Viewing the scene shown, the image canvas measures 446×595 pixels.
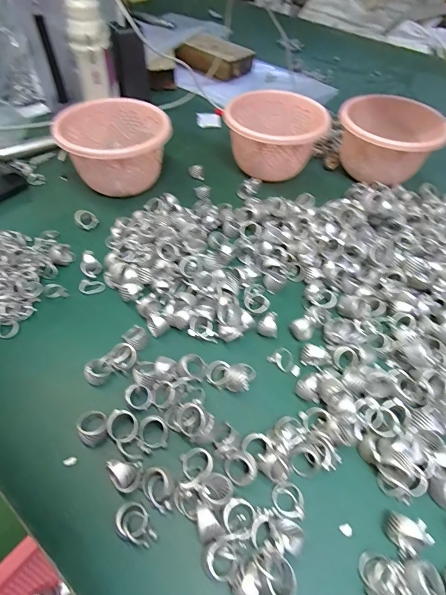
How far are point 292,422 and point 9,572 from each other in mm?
260

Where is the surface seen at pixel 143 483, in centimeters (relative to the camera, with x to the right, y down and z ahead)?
(-6.2, 14.3, 27.1)

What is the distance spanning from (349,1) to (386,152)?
4.852ft

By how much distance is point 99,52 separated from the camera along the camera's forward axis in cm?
57.7

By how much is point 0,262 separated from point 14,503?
23.1 centimetres

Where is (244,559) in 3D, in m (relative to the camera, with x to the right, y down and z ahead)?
(0.014, 0.180, 0.246)

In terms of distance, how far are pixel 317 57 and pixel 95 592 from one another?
41.97 inches

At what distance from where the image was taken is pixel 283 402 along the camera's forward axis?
335 mm

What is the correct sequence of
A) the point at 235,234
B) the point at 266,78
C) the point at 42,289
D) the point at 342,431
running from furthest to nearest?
the point at 266,78
the point at 235,234
the point at 42,289
the point at 342,431

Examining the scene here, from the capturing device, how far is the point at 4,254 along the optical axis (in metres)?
0.37

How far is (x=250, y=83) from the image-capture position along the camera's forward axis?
0.78 m

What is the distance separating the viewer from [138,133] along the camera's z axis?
1.658 feet

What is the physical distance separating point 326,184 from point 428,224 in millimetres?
192

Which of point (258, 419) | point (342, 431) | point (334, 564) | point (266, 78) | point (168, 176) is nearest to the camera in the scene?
point (334, 564)

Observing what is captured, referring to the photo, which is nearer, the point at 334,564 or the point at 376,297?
the point at 334,564

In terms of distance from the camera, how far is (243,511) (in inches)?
10.42

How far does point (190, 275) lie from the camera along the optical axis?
1.273 ft

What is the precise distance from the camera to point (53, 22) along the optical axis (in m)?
0.54

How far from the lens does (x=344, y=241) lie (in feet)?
1.33

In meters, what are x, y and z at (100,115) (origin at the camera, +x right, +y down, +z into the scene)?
(-0.177, -0.263, 0.492)

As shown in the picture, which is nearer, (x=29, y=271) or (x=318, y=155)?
(x=29, y=271)

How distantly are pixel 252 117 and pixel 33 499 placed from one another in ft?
1.84

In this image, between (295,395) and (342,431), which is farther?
(295,395)
